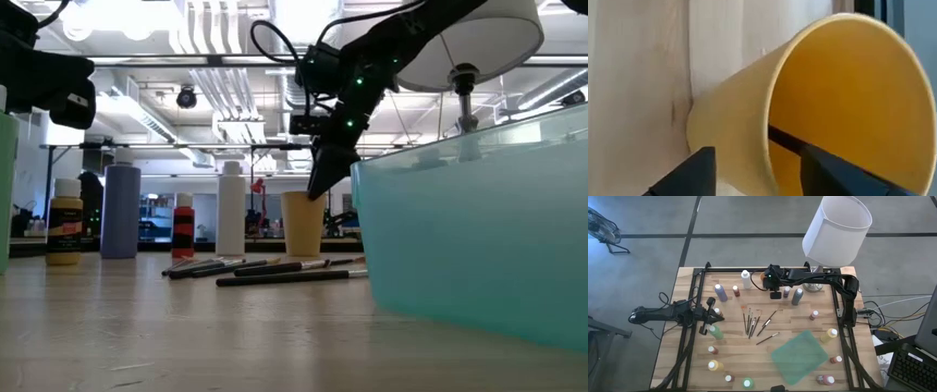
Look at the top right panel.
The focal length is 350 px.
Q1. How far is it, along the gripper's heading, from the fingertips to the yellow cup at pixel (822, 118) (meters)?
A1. 0.063 m.

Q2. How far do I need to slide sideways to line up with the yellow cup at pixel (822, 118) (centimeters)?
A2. Right by 3.3 cm.

